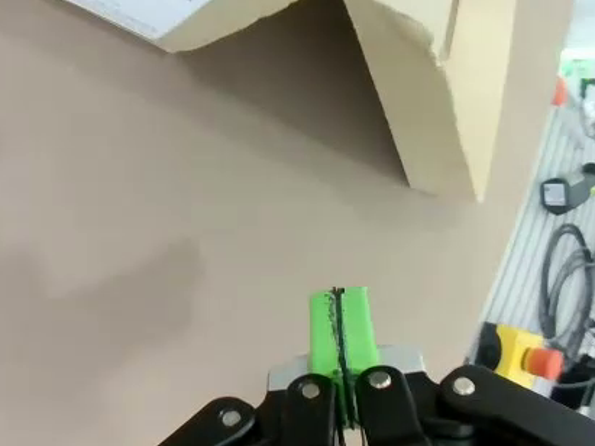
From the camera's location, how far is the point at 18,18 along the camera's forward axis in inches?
7.19

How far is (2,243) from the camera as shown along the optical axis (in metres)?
0.189

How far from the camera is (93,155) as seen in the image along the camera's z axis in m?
0.209

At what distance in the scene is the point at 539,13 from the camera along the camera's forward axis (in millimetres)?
438

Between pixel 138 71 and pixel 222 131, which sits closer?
pixel 138 71

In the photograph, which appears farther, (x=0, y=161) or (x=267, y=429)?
(x=0, y=161)

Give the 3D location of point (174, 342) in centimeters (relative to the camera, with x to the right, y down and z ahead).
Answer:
(-5.8, 5.7, 24.0)

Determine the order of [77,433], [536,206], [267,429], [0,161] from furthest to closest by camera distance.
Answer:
1. [536,206]
2. [77,433]
3. [0,161]
4. [267,429]

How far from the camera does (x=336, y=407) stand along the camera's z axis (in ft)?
0.370

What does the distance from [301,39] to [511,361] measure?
0.489 meters

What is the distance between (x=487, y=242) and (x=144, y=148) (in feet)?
0.922

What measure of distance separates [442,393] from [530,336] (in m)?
0.593

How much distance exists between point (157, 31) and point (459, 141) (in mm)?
145

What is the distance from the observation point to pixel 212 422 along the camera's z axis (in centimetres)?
10.2

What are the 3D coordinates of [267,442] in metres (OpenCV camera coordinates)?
(-0.006, 0.045, 0.102)

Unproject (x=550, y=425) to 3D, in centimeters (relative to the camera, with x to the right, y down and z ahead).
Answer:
(5.1, 4.1, 9.2)

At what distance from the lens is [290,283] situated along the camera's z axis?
279 millimetres

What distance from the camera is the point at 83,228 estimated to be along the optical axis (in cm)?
20.9

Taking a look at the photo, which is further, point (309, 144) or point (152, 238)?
point (309, 144)

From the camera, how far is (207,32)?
184 mm

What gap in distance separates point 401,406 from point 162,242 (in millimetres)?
157

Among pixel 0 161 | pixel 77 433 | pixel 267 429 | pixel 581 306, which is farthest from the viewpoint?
pixel 581 306

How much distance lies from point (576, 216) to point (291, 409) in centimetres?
82.6
